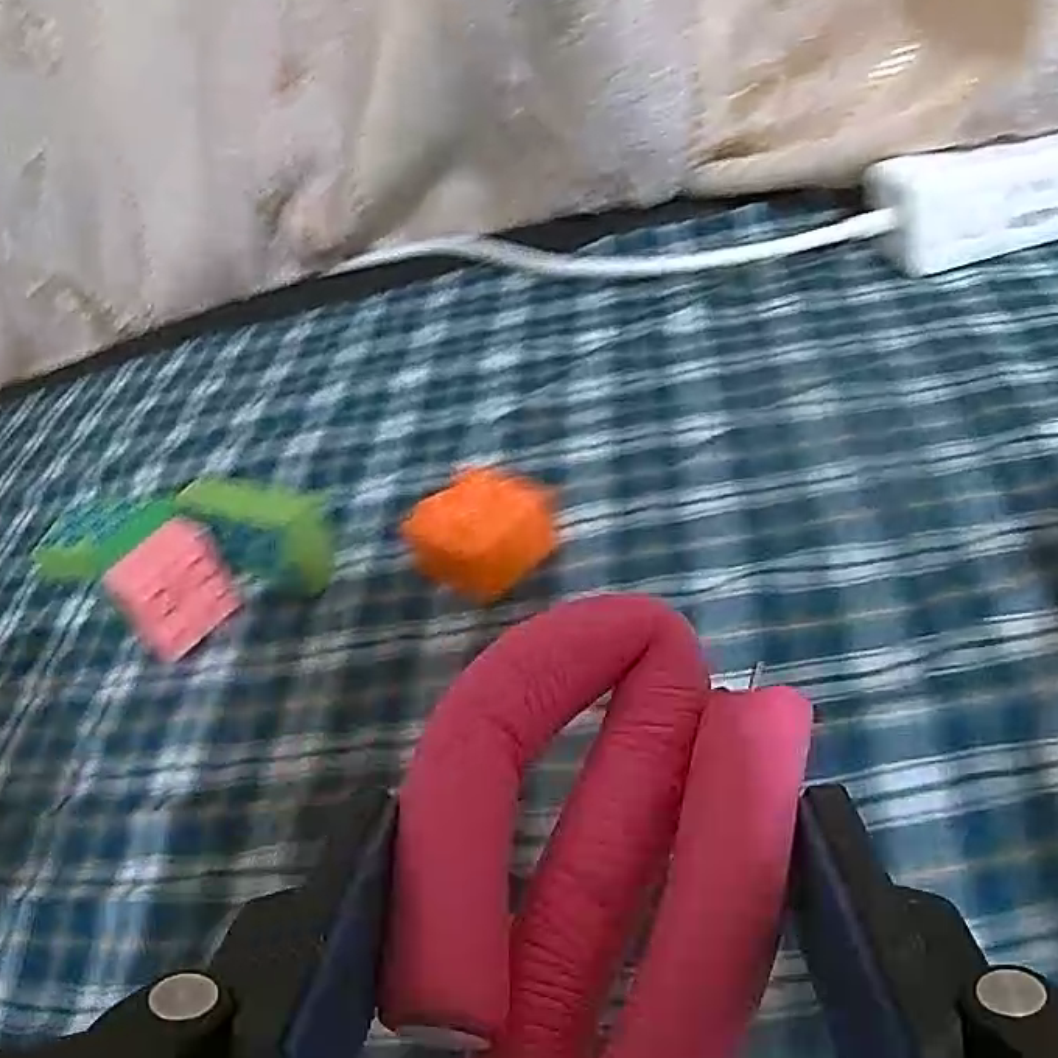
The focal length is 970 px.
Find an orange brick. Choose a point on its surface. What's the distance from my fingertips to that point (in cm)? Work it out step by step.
Where the fingertips would meet: pixel (613, 833), depth ≈ 12.9 cm
Orange brick: pixel (473, 537), depth ≈ 26.6 cm
Ahead = object depth - fingertip depth = 26.6 - 12.9 = 13.7 cm
Right of the fingertips ≈ -3.8 cm
Down from the fingertips ≈ -4.5 cm
Distance = √(ahead² + right² + down²) = √(13.7² + (-3.8)² + (-4.5)²) = 14.9 cm
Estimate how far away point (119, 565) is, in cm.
27.2
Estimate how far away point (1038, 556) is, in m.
0.237
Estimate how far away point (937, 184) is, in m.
0.345
